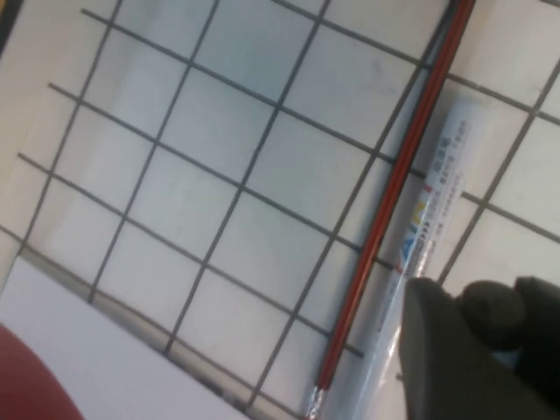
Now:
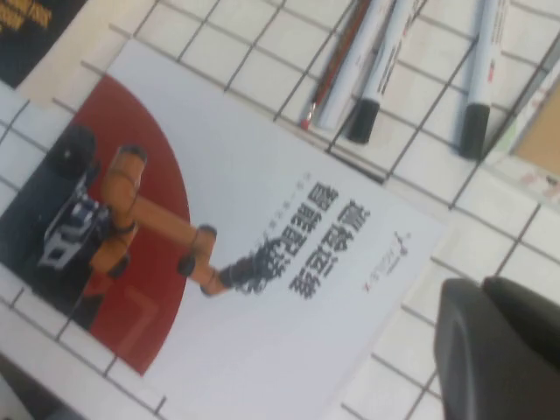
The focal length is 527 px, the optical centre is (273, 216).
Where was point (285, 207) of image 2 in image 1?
out of view
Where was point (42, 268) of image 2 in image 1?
out of view
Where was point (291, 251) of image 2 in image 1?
out of view
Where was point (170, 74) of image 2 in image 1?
[88, 317]
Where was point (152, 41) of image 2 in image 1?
[56, 258]
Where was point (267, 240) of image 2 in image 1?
out of view
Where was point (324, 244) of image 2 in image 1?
out of view
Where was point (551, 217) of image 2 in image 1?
out of view
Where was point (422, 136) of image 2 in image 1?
out of view
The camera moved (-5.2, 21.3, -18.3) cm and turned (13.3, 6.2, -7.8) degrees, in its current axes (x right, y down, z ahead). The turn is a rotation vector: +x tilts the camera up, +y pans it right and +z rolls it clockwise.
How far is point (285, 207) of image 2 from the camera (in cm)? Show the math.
In image 1: out of view, so can't triangulate
Estimated depth ~ 38.8 cm
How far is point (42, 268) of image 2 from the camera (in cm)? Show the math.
In image 1: out of view, so can't triangulate
Estimated depth ~ 41.2 cm
